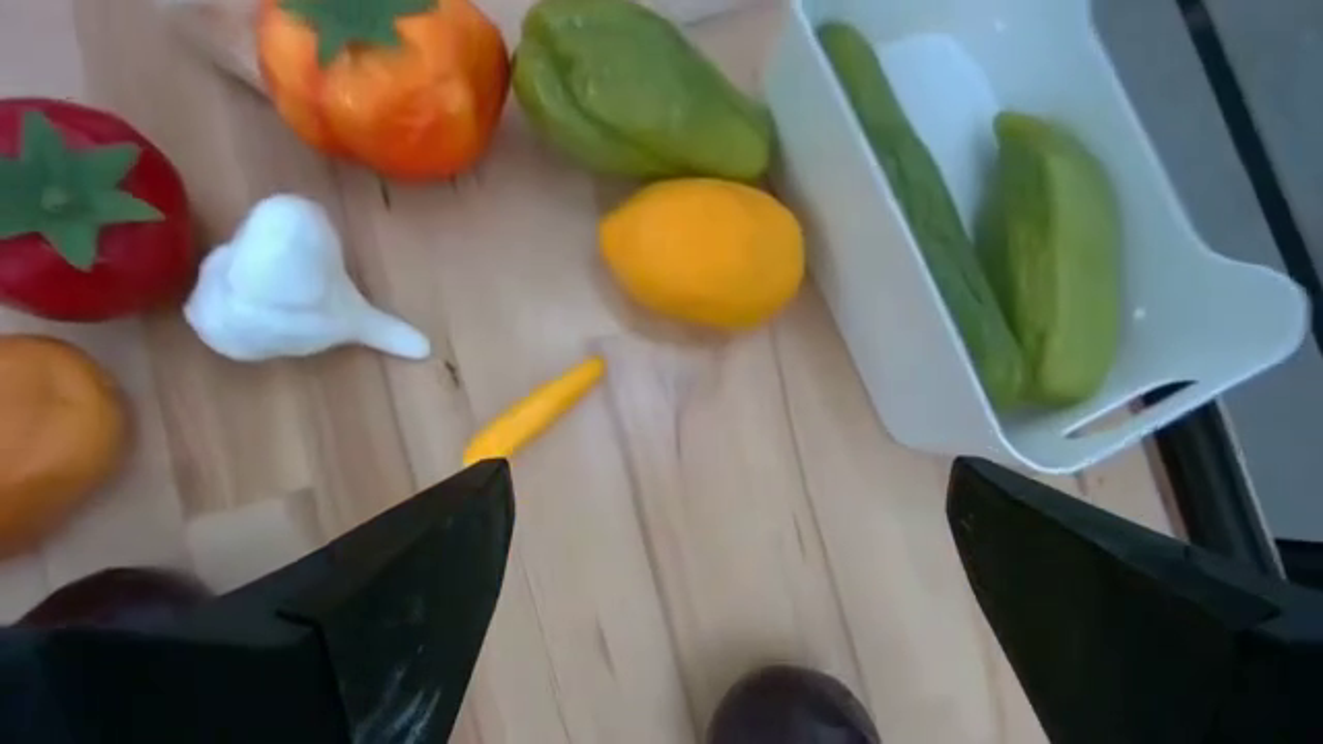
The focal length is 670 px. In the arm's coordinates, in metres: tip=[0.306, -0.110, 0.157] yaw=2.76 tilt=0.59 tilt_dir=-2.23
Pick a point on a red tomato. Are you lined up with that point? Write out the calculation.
Red tomato: pixel (83, 207)
Where the gripper would land: (623, 505)
Error right in the image ≈ -0.167 m
Error up in the image ≈ 0.084 m
Image right, in the arm's axes = (cos(yaw), sin(yaw)) = (cos(2.76), sin(2.76)) = (-0.928, 0.372)
Image up, in the arm's axes = (-sin(yaw), cos(yaw)) = (-0.372, -0.928)
Move = error right · image right + error up · image up = -0.167 · (-0.928, 0.372) + 0.084 · (-0.372, -0.928) = (0.124, -0.140) m
Target = tip + move = (0.306, -0.110) + (0.124, -0.140) = (0.430, -0.250) m
Length of the move = √(0.124² + (-0.140)²) = 0.187 m
Lined up (within 0.02 m)? 0.187 ≥ 0.02, so no
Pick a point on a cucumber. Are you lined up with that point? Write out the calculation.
Cucumber: pixel (920, 205)
Where the gripper would land: (623, 505)
Error right in the image ≈ 0.107 m
Error up in the image ≈ 0.114 m
Image right, in the arm's axes = (cos(yaw), sin(yaw)) = (cos(2.76), sin(2.76)) = (-0.928, 0.372)
Image up, in the arm's axes = (-sin(yaw), cos(yaw)) = (-0.372, -0.928)
Move = error right · image right + error up · image up = 0.107 · (-0.928, 0.372) + 0.114 · (-0.372, -0.928) = (-0.142, -0.066) m
Target = tip + move = (0.306, -0.110) + (-0.142, -0.066) = (0.164, -0.176) m
Length of the move = √((-0.142)² + (-0.066)²) = 0.157 m
Lined up (within 0.02 m)? 0.157 ≥ 0.02, so no
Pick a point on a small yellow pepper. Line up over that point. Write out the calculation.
Small yellow pepper: pixel (532, 410)
Where the gripper would land: (623, 505)
Error right in the image ≈ -0.037 m
Error up in the image ≈ 0.036 m
Image right, in the arm's axes = (cos(yaw), sin(yaw)) = (cos(2.76), sin(2.76)) = (-0.928, 0.372)
Image up, in the arm's axes = (-sin(yaw), cos(yaw)) = (-0.372, -0.928)
Move = error right · image right + error up · image up = -0.037 · (-0.928, 0.372) + 0.036 · (-0.372, -0.928) = (0.021, -0.047) m
Target = tip + move = (0.306, -0.110) + (0.021, -0.047) = (0.327, -0.157) m
Length of the move = √(0.021² + (-0.047)²) = 0.051 m
Lined up to begin with (within 0.02 m)? 0.051 ≥ 0.02, so no
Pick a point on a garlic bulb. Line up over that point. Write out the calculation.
Garlic bulb: pixel (282, 284)
Where the gripper would land: (623, 505)
Error right in the image ≈ -0.115 m
Error up in the image ≈ 0.067 m
Image right, in the arm's axes = (cos(yaw), sin(yaw)) = (cos(2.76), sin(2.76)) = (-0.928, 0.372)
Image up, in the arm's axes = (-sin(yaw), cos(yaw)) = (-0.372, -0.928)
Move = error right · image right + error up · image up = -0.115 · (-0.928, 0.372) + 0.067 · (-0.372, -0.928) = (0.082, -0.105) m
Target = tip + move = (0.306, -0.110) + (0.082, -0.105) = (0.388, -0.215) m
Length of the move = √(0.082² + (-0.105)²) = 0.133 m
Lined up to begin with (within 0.02 m)? 0.133 ≥ 0.02, so no
